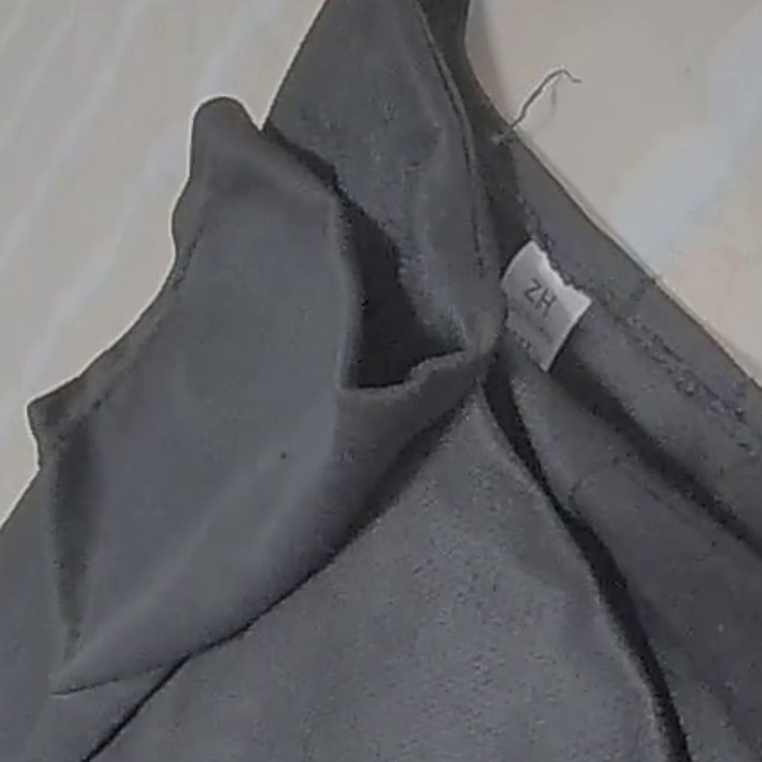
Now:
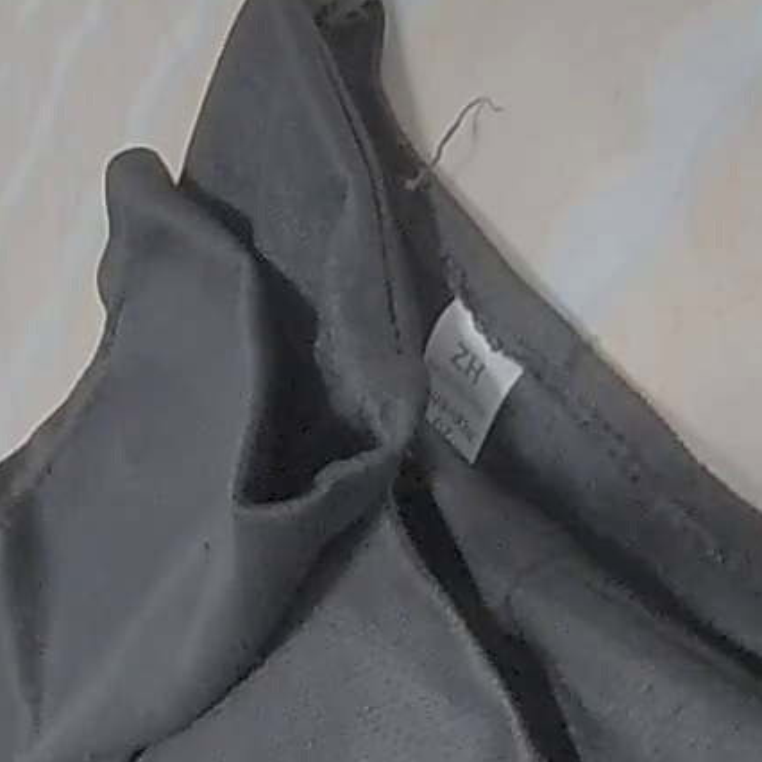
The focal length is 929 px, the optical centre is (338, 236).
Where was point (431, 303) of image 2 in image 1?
[508, 242]
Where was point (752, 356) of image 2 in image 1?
out of view
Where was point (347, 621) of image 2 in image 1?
[430, 507]
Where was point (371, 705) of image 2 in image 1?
[451, 584]
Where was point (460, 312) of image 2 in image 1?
[534, 251]
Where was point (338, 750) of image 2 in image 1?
[406, 638]
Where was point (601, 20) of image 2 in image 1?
[677, 8]
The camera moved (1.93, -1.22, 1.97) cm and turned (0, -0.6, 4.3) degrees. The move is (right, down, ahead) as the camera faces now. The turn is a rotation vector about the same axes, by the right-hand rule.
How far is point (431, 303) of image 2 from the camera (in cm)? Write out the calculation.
In image 1: (508, 242)
Lens distortion: small
Without the rotation = (508, 242) rotated by (0, 0.6, -4.3) degrees = (518, 229)
Disparity in x = 518 − 431 = 87 px
Pixels from centre = 518 − 338 = 180 px
Depth = (focal length × move right − pixels from centre × move ahead) ÷ disparity = (929 × 1.93 − 180 × 1.97) ÷ 87 = (1792.97 − 354.6) ÷ 87 = 1438.37 ÷ 87 = 16.5 cm
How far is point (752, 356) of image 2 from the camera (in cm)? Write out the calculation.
In image 1: out of view, so can't triangulate
Depth ≈ 11.4 cm
